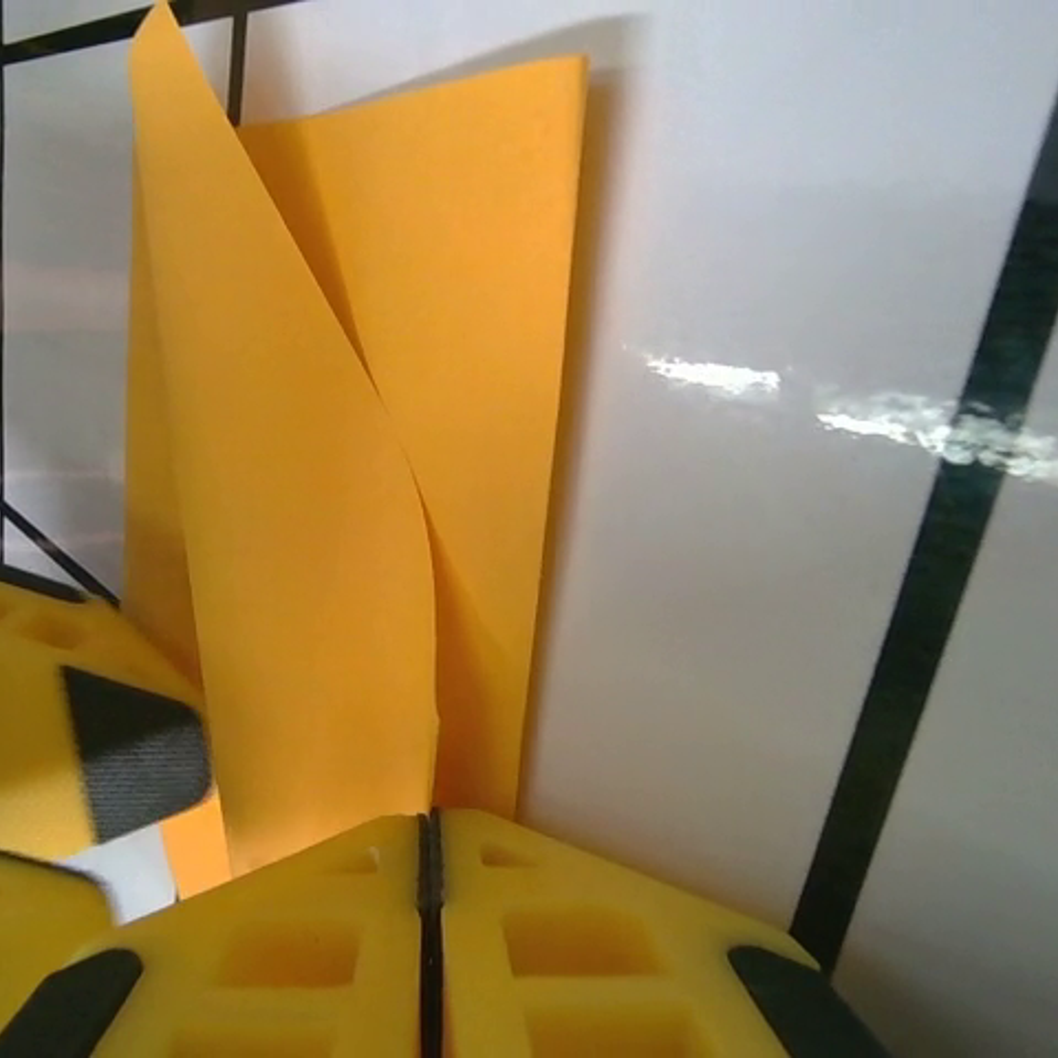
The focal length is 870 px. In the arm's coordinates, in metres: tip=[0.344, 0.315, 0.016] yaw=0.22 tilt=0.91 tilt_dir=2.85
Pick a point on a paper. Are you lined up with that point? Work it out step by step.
Paper: at (358, 270)
Where the gripper would land if lowered vertically: (474, 842)
Gap right in the image ~ -0.012 m
Gap up in the image ~ 0.065 m
Image right, in the arm's axes = (cos(yaw), sin(yaw)) = (cos(0.22), sin(0.22)) = (0.976, 0.218)
Image up, in the arm's axes = (-sin(yaw), cos(yaw)) = (-0.218, 0.976)
Move = gap right * image right + gap up * image up = -0.012 * (0.976, 0.218) + 0.065 * (-0.218, 0.976) = (-0.026, 0.061) m
Target = tip + move = (0.344, 0.315) + (-0.026, 0.061) = (0.318, 0.376) m
Length of the move = sqrt((-0.026)**2 + 0.061**2) = 0.066 m
Lined up (within 0.02 m)? 0.066 >= 0.02, so no
